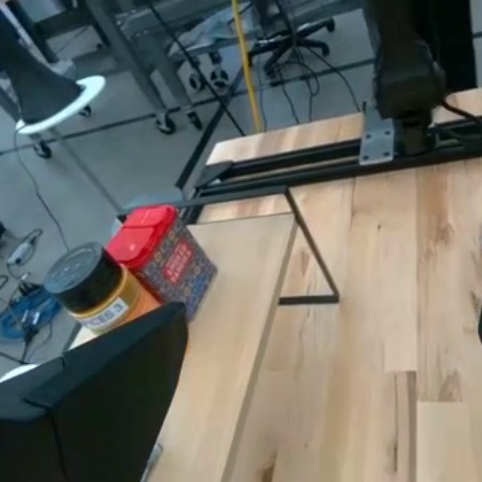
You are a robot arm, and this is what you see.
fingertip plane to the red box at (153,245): 0.211 metres
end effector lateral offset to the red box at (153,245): left 0.122 metres
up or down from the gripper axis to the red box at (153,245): down
